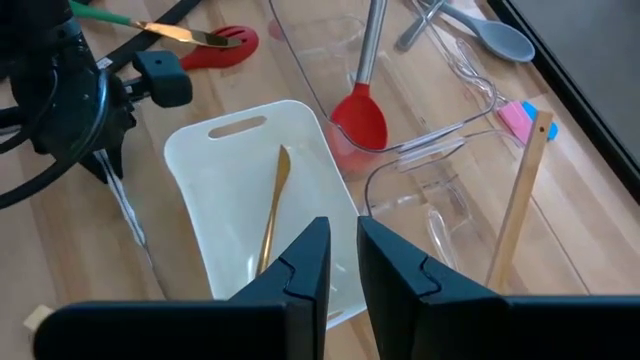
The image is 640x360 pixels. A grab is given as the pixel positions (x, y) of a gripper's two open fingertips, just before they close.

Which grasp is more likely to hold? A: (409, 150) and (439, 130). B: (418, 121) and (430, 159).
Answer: B

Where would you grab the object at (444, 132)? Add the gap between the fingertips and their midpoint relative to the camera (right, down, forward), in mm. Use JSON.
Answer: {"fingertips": [[418, 130], [430, 151]], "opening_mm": 30, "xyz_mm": [131, -46, 405]}

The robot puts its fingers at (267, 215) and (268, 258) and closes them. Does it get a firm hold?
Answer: No

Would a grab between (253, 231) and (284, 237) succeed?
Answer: Yes

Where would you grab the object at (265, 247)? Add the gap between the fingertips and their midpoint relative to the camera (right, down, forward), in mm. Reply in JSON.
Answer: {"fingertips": [[246, 236], [290, 236]], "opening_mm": 44, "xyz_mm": [-51, 59, 330]}

